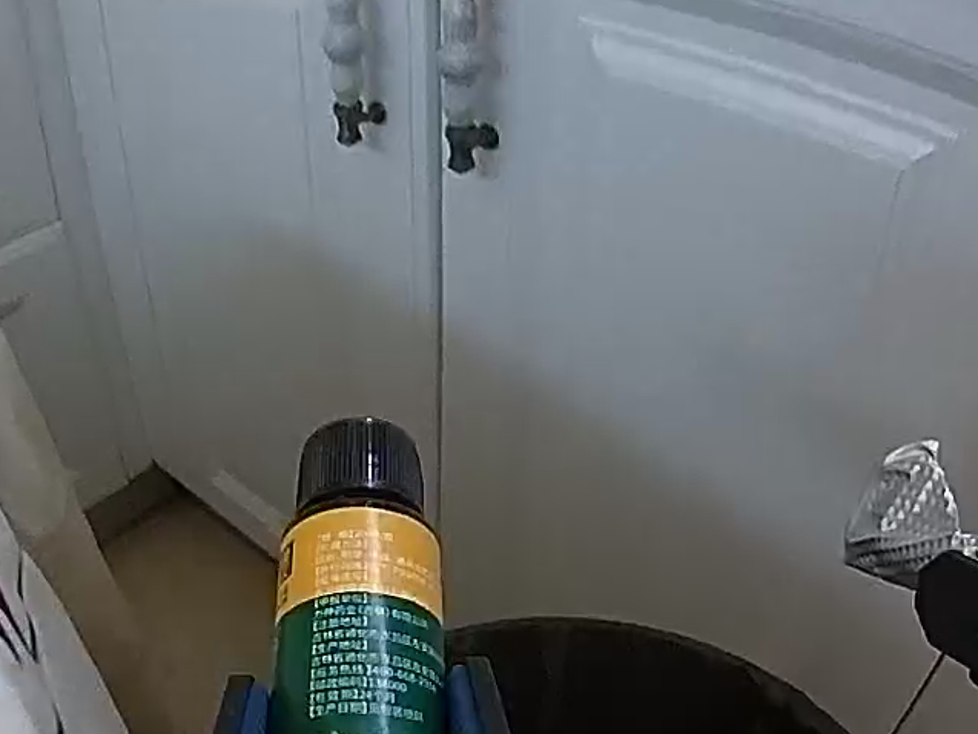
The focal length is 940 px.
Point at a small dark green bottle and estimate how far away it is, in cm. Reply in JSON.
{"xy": [355, 730], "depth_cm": 10.6}
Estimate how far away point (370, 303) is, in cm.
59.4
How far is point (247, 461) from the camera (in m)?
0.84
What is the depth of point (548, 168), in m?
0.44
